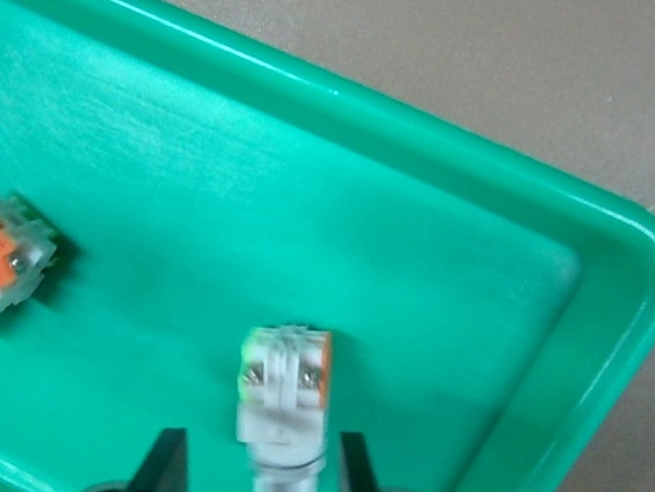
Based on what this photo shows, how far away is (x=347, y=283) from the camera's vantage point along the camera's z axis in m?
0.212

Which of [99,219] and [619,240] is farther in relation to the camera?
[99,219]

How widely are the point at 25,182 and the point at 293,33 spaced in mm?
126

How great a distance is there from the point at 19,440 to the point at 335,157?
201mm

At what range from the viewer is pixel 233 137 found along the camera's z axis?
0.672ft

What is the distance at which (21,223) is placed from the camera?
20.2cm

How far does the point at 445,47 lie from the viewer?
0.631ft

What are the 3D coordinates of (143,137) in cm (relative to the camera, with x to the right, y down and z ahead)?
(-7.2, -4.3, 20.8)

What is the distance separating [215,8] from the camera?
196 millimetres

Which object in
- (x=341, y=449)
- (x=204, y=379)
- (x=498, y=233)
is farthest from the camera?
(x=204, y=379)

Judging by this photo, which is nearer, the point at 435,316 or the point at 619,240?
the point at 619,240

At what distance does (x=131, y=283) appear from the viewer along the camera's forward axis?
0.723 ft

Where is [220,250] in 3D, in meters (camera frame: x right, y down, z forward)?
(-0.043, 0.002, 0.214)

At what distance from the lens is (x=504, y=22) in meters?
0.189

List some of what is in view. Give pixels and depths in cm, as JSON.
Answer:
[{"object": "whitish plastic button", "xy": [284, 408], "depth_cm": 18.9}, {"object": "green tray", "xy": [428, 259], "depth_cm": 20.7}]

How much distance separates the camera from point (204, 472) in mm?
235

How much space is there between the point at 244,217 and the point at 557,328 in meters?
0.128

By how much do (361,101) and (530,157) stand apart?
0.189 ft
